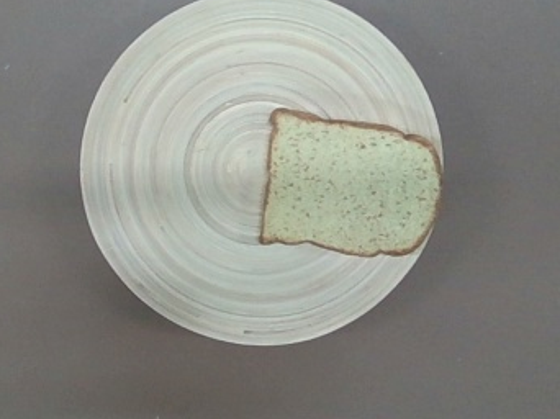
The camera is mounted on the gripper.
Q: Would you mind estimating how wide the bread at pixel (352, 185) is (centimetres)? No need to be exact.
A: about 14 cm
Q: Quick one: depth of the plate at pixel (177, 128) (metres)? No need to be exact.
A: about 0.54 m
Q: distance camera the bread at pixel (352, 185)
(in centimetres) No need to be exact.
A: about 52 cm
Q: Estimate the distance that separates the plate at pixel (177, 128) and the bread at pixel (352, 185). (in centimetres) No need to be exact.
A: about 15 cm
